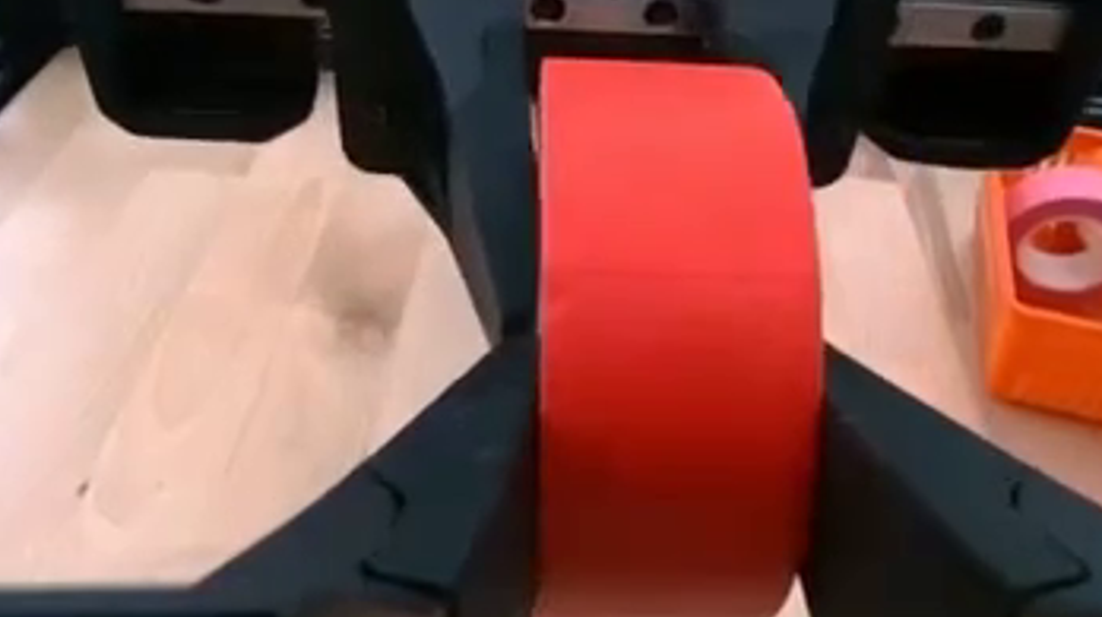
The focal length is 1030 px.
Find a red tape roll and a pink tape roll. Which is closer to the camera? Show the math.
Red tape roll: at (682, 362), depth ~ 8.8 cm
Pink tape roll: at (1075, 273), depth ~ 44.9 cm
Comparison: 8.8 < 44.9
Closer: red tape roll
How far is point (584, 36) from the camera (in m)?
0.167
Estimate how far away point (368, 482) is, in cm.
7.2
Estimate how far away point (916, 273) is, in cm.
47.4
